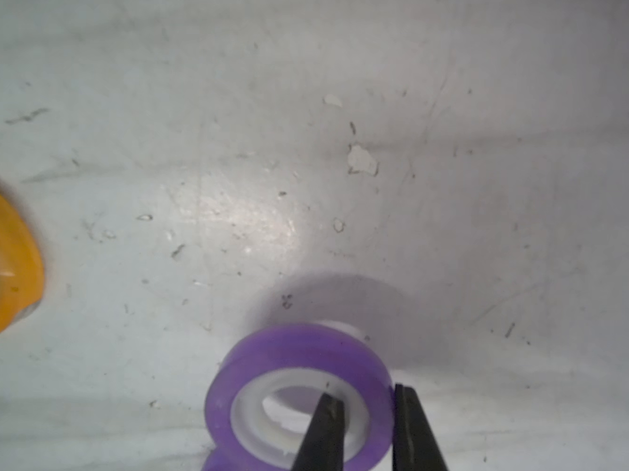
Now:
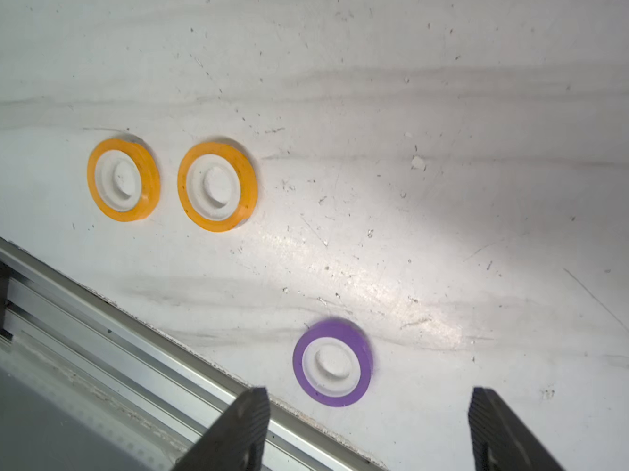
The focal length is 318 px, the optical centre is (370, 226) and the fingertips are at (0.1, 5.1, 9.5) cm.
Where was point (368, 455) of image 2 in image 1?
out of view
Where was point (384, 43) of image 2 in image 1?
out of view
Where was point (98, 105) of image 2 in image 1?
out of view
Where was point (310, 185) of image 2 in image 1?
[146, 226]
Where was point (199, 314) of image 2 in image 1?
[16, 453]
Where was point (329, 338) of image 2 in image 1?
out of view
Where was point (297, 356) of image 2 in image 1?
out of view
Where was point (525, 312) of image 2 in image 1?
[568, 389]
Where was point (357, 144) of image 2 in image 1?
[222, 131]
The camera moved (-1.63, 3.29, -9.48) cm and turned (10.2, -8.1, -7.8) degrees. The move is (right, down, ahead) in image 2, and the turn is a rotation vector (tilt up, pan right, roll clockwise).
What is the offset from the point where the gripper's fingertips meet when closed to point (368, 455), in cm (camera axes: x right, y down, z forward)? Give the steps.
Match in image 1: out of view, so can't triangulate
Depth by eye ≈ 21.8 cm
Right of the camera ≈ -0.1 cm
Down from the camera ≈ 14.7 cm
From the fingertips = (right, down, depth) - fingertips = (-0.1, 14.7, 21.8) - (0.1, 5.1, 9.5) = (-0.2, 9.6, 12.3) cm
Would closing now pinch that exact spot? no
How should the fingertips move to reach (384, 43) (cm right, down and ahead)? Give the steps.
Match in image 1: out of view, so can't triangulate
Depth by eye ≈ 17.4 cm
Right of the camera ≈ 0.8 cm
Down from the camera ≈ -9.4 cm
From the fingertips = (right, down, depth) - fingertips = (0.8, -9.4, 17.4) - (0.1, 5.1, 9.5) = (0.7, -14.5, 7.9) cm
Would closing now pinch that exact spot? no
